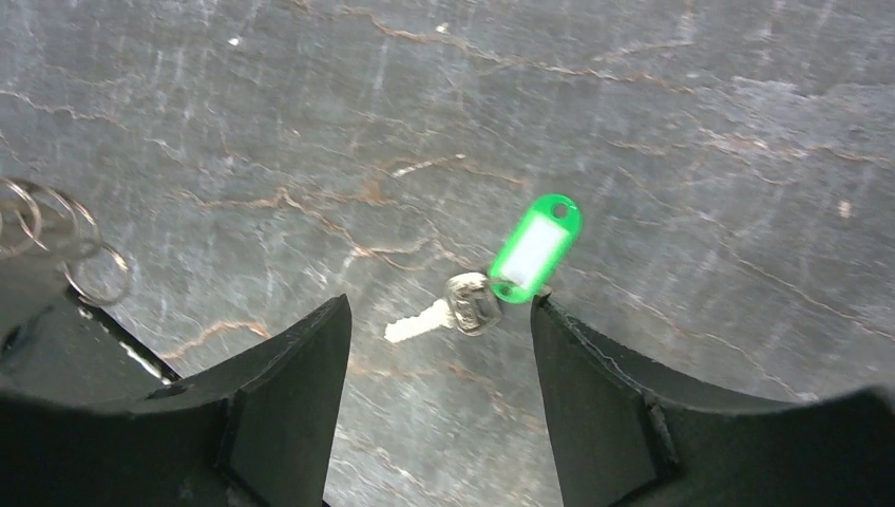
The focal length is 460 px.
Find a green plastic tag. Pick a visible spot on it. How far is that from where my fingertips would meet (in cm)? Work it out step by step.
Where the fingertips would meet: pixel (440, 306), depth ≈ 15.0 cm
Green plastic tag: pixel (545, 235), depth ≈ 18.4 cm
Forward = object depth - fingertip depth = 18.4 - 15.0 = 3.4 cm
Right of the fingertips ≈ 4.2 cm
Down from the fingertips ≈ -2.5 cm
Total distance = sqrt(forward^2 + right^2 + down^2) = sqrt(3.4^2 + 4.2^2 + (-2.5)^2) = 6.0 cm
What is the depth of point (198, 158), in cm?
22.8
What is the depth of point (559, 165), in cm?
18.4
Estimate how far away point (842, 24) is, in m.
0.160
